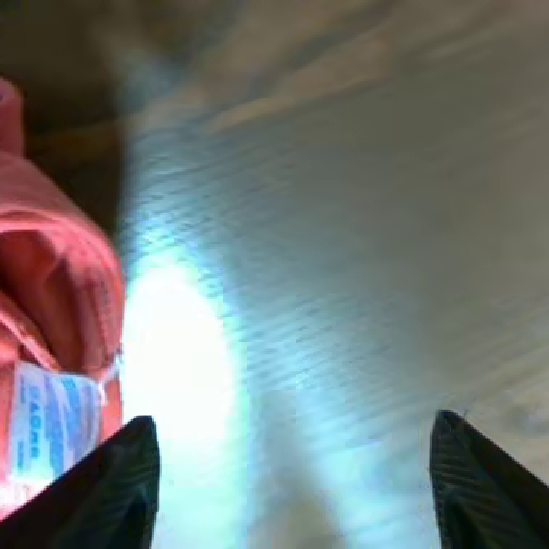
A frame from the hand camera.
L/R offset from the gripper to the small white label: 7.3 cm left
the small white label ahead of fingertips along the gripper's pointing direction: 4.1 cm
